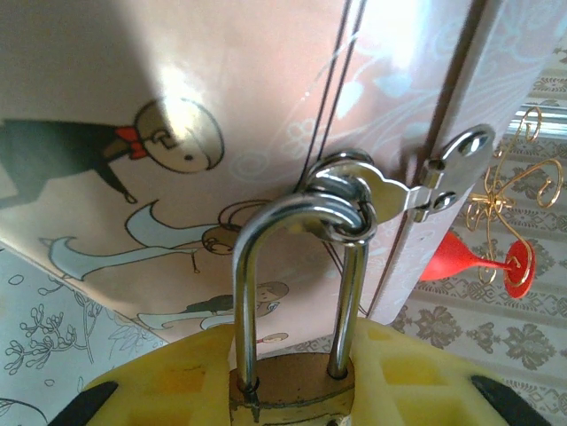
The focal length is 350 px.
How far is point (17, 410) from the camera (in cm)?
15.6
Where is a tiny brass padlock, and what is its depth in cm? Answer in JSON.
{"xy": [304, 390], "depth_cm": 7.6}
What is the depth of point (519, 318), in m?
0.532
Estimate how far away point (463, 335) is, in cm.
54.3
